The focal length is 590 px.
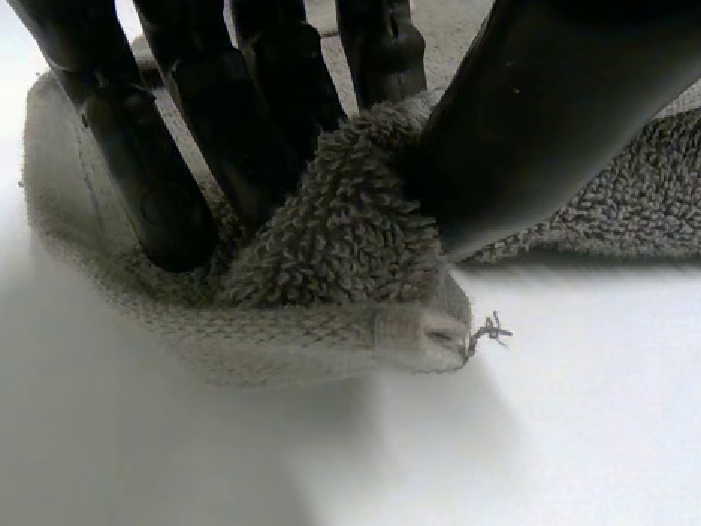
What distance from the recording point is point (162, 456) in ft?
0.389

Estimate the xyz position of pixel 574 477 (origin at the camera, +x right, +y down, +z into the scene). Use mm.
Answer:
(44, 43, 116)

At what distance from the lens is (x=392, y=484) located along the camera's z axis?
0.375 feet

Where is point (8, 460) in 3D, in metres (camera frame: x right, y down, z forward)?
(-0.070, 0.040, 0.119)

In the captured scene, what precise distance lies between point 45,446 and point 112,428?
0.045ft

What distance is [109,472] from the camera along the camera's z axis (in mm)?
117

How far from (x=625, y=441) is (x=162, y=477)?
0.095 m

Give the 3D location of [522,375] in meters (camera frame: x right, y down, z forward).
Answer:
(0.039, 0.025, 0.133)

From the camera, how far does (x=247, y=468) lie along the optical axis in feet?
0.381

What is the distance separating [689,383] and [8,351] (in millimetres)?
159

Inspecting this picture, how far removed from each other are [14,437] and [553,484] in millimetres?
111

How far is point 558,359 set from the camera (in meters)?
0.136

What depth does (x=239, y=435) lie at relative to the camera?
12.1 centimetres

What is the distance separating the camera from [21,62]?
1.007 ft

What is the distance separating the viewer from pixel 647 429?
12.4cm

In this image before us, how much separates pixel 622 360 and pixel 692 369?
0.051 ft

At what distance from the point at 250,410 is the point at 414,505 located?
39 millimetres

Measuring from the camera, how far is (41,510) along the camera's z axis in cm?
11.1
